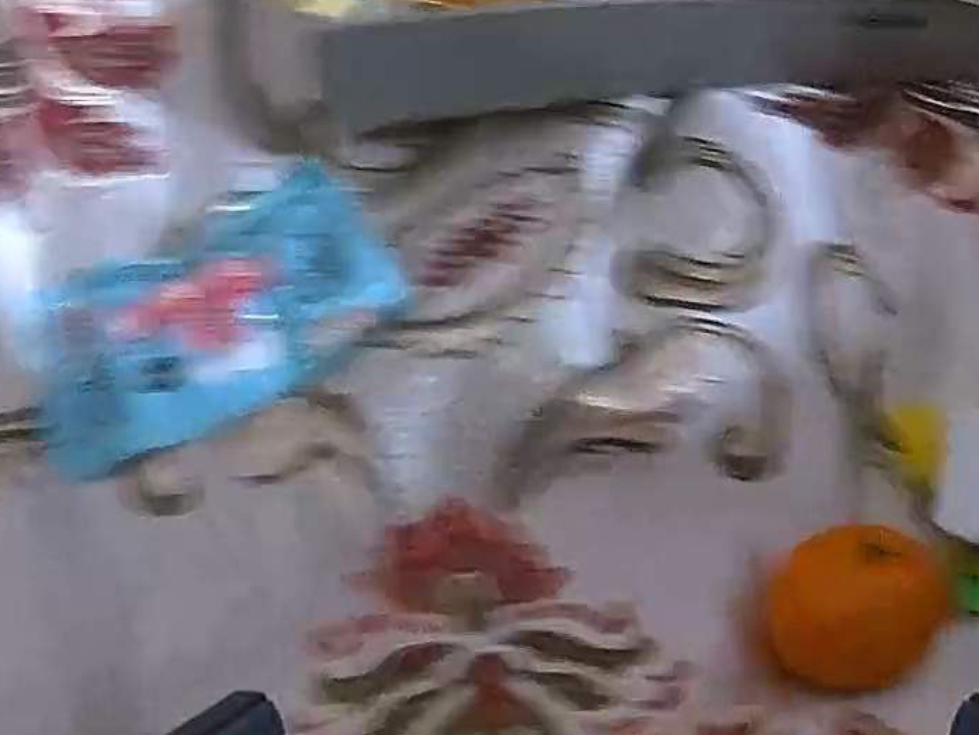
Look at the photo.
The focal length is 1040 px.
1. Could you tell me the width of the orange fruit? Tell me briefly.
Roughly 39 millimetres.
